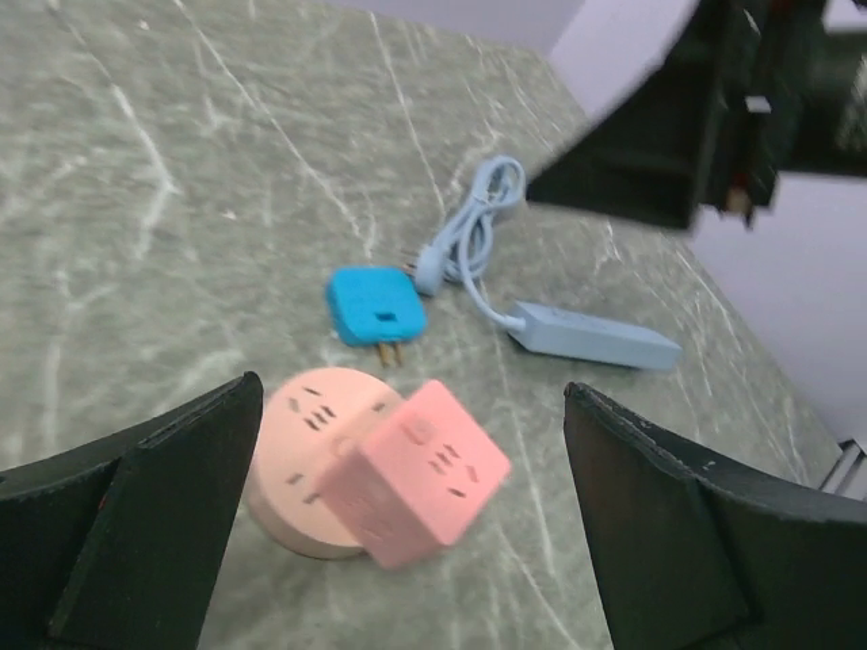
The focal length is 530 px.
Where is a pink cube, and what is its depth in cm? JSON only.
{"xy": [413, 484], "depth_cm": 22.9}
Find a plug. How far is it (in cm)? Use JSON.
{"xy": [558, 332], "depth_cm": 41.4}
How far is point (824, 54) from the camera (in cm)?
19.3
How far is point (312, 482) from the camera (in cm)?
26.7
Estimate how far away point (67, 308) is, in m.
0.280
